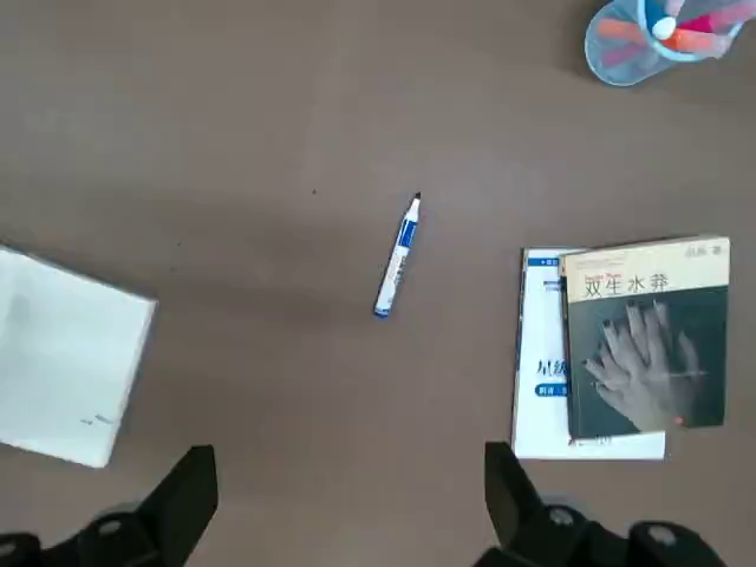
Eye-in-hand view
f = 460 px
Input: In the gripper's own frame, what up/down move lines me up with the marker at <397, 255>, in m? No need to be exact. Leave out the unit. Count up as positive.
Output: 0.05
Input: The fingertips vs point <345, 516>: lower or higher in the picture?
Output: higher
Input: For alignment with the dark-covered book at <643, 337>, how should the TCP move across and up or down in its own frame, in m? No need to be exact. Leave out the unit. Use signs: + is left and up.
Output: [-0.29, -0.04]
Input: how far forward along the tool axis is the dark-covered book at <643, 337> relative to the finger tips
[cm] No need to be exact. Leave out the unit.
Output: 33
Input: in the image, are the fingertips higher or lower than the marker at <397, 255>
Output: lower
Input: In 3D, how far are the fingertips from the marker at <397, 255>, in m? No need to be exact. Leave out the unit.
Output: 0.34
